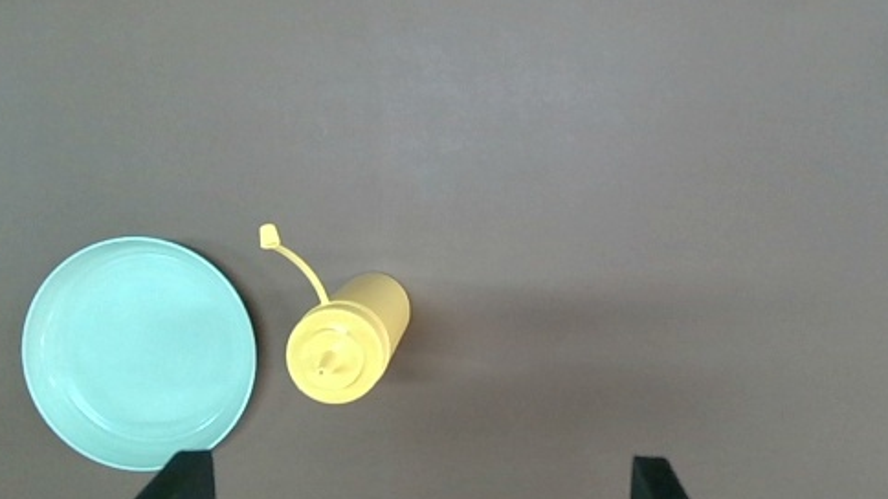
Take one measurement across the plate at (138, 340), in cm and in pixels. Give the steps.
Actual size ≈ 19.6 cm
Edge pixels: (30, 394), (245, 309)
Size in the image = √((245 − 30)² + (394 − 309)²) = 231 px
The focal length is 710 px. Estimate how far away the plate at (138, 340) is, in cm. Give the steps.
Distance = focal length × actual size ÷ size in the image = 710 × 19.6 ÷ 231 = 60.2 cm
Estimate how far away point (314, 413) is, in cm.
61.4
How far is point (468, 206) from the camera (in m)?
0.600
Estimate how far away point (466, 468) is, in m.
0.612
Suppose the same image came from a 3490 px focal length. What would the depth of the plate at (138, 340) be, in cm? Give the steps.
Distance = focal length × actual size ÷ size in the image = 3490 × 19.6 ÷ 231 = 296.1 cm
